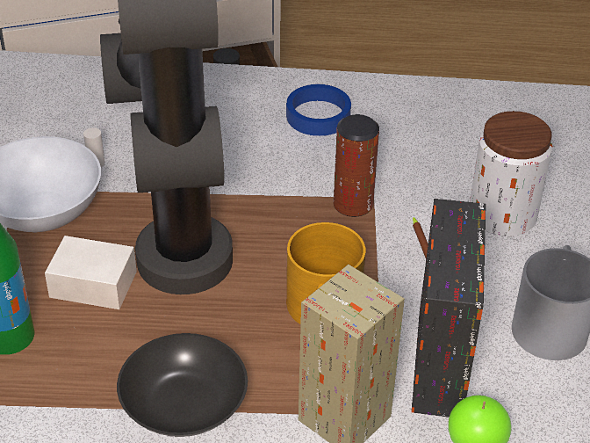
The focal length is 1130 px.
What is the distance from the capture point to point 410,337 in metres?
1.332

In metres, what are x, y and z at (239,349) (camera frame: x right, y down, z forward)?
(-0.065, 0.149, 1.313)

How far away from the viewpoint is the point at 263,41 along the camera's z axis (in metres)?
2.426

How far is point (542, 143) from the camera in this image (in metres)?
1.379

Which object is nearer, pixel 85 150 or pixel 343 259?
pixel 343 259

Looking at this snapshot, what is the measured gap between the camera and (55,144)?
151.2cm

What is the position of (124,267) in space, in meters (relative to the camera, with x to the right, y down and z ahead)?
(-0.205, 0.055, 1.349)

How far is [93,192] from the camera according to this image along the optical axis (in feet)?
4.695

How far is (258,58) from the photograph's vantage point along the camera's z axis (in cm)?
253.5

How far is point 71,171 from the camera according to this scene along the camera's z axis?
151.4cm

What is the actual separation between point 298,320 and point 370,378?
0.212 metres

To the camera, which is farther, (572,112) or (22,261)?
(572,112)

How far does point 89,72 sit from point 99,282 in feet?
1.652

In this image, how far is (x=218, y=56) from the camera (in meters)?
2.481

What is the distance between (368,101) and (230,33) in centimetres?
76.9

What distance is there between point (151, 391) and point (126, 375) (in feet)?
0.115

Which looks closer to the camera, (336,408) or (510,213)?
(336,408)
